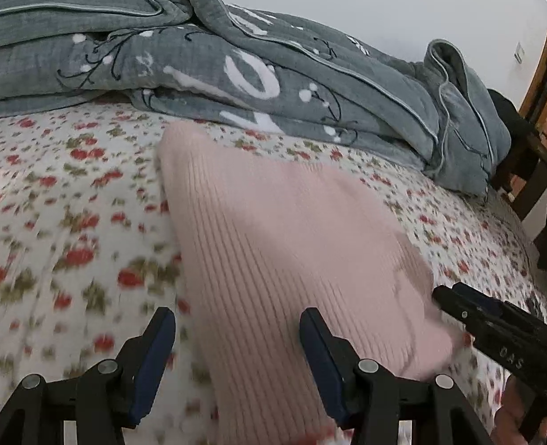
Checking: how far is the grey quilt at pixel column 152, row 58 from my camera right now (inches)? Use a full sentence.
The distance between the lens and the grey quilt at pixel column 152, row 58 is 11.6 inches.
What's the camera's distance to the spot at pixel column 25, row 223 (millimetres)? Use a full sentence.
The depth of the spot at pixel column 25, row 223 is 155 millimetres.
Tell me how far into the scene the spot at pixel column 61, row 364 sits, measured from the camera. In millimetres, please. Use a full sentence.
In camera coordinates, the spot at pixel column 61, row 364 has a depth of 102 millimetres.
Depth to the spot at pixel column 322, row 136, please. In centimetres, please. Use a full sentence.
The spot at pixel column 322, row 136 appears at a camera distance of 44.7 centimetres.
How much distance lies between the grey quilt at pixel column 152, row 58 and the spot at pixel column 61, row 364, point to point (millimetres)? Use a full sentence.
Between the grey quilt at pixel column 152, row 58 and the spot at pixel column 61, row 364, the distance is 362 millimetres.
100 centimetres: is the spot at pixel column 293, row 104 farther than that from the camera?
No.
